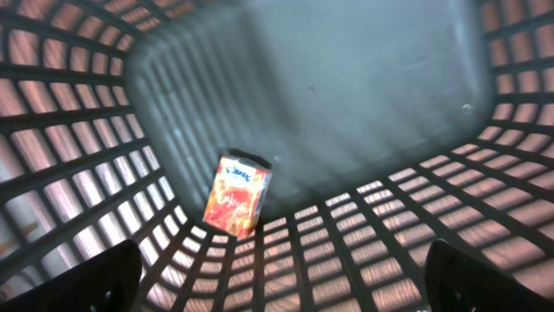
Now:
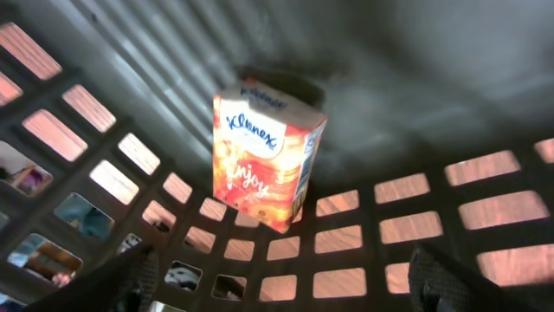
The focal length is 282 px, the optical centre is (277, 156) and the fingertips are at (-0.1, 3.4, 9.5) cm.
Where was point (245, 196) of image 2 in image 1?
[226, 213]
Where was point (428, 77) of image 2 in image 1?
[314, 162]
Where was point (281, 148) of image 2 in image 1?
[252, 181]
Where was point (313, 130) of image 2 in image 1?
[268, 173]
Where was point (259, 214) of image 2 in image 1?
[232, 227]
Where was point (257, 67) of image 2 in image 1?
[241, 149]
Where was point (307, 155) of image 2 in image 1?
[263, 187]
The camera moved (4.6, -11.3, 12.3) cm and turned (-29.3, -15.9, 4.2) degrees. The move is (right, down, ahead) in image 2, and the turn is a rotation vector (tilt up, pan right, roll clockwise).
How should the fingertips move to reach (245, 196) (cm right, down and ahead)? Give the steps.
Same point in image 1: (226, 213)
Lens distortion: small
With the camera's turn undone = (226, 213) rotated by (29.3, 15.9, -4.2) degrees = (305, 65)
Disparity in y = 65 − 196 = -131 px
Pixels from centre = 65 − 156 = -91 px
Depth = (focal length × move down − pixels from centre × move ahead) ÷ disparity = (282 × (-11.3) − (-91) × 12.3) ÷ (-131) = (-3186.6 − (-1119.3)) ÷ (-131) = -2067.3 ÷ (-131) = 15.8 cm
Right of the camera = (x − centre x) × depth ÷ focal length = (245 − 277) × 15.8 ÷ 282 = -1.8 cm
Down from the camera = (y − centre y) × depth ÷ focal length = (196 − 156) × 15.8 ÷ 282 = 2.2 cm
From the fingertips = (right, down, depth) − fingertips = (-1.8, 2.2, 15.8) − (-0.1, 3.4, 9.5) = (-1.7, -1.2, 6.3) cm
Between the fingers? no
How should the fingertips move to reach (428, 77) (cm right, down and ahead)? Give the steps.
Same point in image 1: (314, 162)
Lens distortion: small
With the camera's turn undone = (314, 162) rotated by (29.3, 15.9, -4.2) degrees = (407, -9)
Disparity in y = -9 − 77 = -86 px
Pixels from centre = -9 − 156 = -165 px
Depth = (focal length × move down − pixels from centre × move ahead) ÷ disparity = (282 × (-11.3) − (-165) × 12.3) ÷ (-86) = (-3186.6 − (-2029.5)) ÷ (-86) = -1157.1 ÷ (-86) = 13.5 cm
Right of the camera = (x − centre x) × depth ÷ focal length = (428 − 277) × 13.5 ÷ 282 = 7.2 cm
Down from the camera = (y − centre y) × depth ÷ focal length = (77 − 156) × 13.5 ÷ 282 = -3.8 cm
From the fingertips = (right, down, depth) − fingertips = (7.2, -3.8, 13.5) − (-0.1, 3.4, 9.5) = (7.3, -7.2, 4.0) cm
Between the fingers? no
